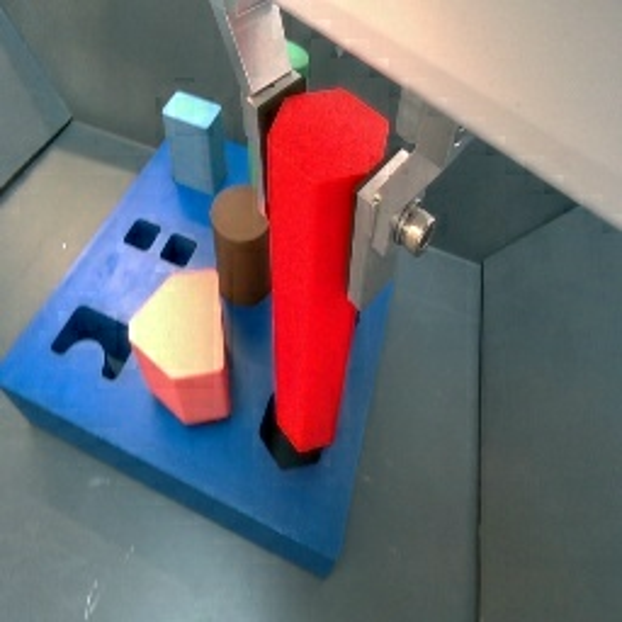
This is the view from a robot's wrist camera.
The point at [475, 331] or the point at [392, 550]: which one is farther away from the camera?
A: the point at [392, 550] B: the point at [475, 331]

B

How far away does the point at [594, 518] sit from the point where this was shot?
A: 97.2 centimetres B: 22.0 centimetres C: 46.2 centimetres

B

Could you figure out which of the point at [105, 309] and the point at [290, 550] is farther away?
A: the point at [105, 309] B: the point at [290, 550]

A

Calculate the distance from the point at [234, 193] to the point at [105, 309].
A: 11.0 centimetres B: 48.8 centimetres C: 18.0 centimetres D: 29.7 centimetres

A

